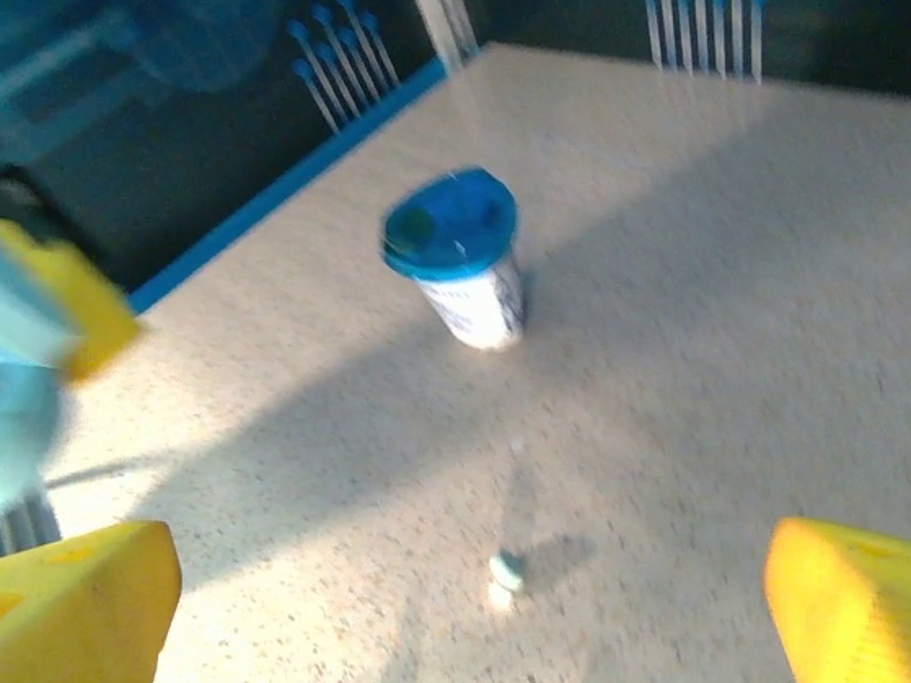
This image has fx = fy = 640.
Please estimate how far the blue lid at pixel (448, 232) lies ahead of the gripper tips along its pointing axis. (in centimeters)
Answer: 34 cm
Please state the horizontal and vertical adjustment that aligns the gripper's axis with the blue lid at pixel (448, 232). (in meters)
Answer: left: 0.01 m and down: 0.07 m
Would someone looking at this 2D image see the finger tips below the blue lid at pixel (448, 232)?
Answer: yes
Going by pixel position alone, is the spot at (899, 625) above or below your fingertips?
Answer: below
